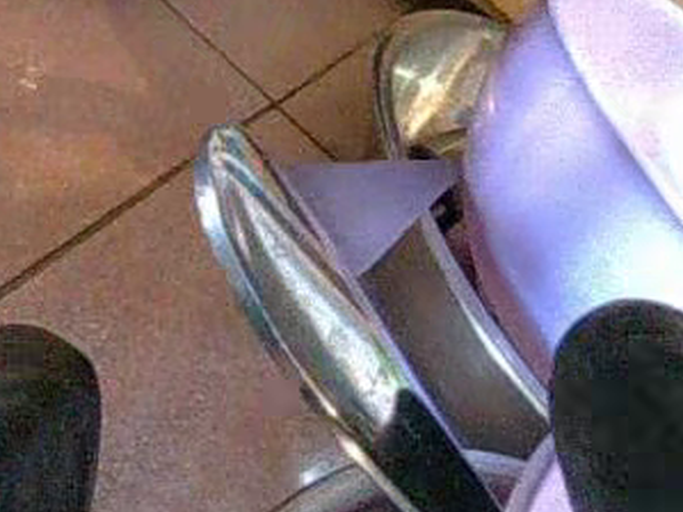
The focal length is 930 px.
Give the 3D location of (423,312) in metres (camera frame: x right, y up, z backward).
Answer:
(0.015, -0.011, -0.174)

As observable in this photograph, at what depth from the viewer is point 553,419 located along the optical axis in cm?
10.4

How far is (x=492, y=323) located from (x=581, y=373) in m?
0.073

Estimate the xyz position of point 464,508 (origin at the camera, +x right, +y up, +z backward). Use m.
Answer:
(0.012, -0.025, -0.090)

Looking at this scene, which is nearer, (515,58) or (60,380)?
(60,380)

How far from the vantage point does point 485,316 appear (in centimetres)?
17.1

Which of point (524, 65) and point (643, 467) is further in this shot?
point (524, 65)

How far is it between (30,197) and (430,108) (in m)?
0.097

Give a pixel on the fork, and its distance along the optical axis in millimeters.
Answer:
(380, 398), 92 millimeters

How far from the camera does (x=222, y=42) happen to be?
0.798 feet

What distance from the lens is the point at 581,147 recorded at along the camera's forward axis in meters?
0.172

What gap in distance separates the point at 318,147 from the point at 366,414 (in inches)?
6.03

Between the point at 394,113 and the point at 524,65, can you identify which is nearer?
the point at 524,65

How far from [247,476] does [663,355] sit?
86 mm

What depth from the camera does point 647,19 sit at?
0.239 metres

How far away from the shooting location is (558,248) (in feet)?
0.572

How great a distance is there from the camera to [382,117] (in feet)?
0.686

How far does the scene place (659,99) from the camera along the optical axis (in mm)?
247
